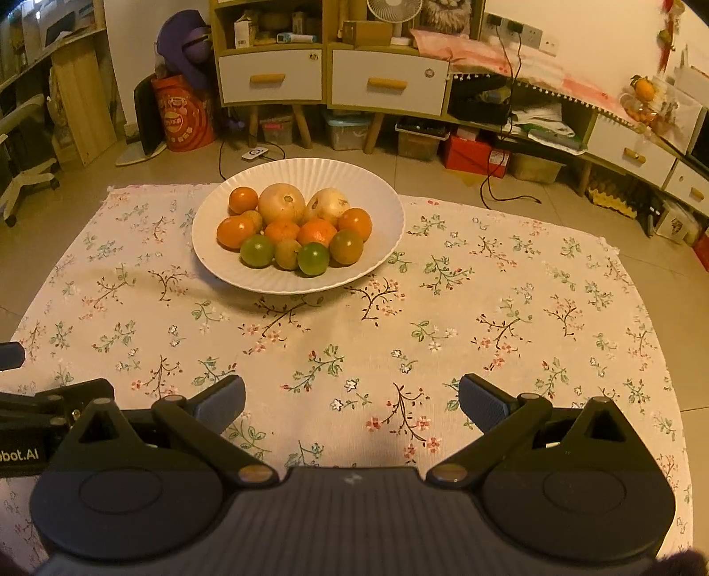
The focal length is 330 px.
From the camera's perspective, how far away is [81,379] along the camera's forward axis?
224mm

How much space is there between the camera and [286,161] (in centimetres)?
36.8

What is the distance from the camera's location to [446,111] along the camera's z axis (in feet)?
2.991

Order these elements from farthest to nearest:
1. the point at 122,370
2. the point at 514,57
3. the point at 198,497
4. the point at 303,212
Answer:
the point at 514,57 → the point at 303,212 → the point at 122,370 → the point at 198,497

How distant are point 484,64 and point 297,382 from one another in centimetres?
103.0

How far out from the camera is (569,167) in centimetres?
110.0

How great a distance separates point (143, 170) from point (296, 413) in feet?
4.353

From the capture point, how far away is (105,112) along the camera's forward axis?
1167 mm

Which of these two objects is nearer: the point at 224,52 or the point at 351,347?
the point at 351,347

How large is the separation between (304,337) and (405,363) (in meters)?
0.086

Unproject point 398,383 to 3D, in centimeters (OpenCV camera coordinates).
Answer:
(3.5, 6.2, 24.1)

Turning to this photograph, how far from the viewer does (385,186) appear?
1.122 feet

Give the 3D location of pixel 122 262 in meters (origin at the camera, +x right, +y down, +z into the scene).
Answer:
(-0.253, -0.043, 0.299)

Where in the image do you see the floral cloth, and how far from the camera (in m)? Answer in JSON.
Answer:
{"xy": [509, 310], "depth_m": 0.289}

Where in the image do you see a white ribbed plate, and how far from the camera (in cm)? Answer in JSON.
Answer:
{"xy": [380, 247], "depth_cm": 28.9}

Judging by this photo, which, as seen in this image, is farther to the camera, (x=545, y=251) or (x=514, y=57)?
(x=514, y=57)

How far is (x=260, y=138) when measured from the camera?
1.140 meters

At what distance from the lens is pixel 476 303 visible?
0.291 meters

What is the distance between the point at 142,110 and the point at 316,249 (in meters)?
1.252
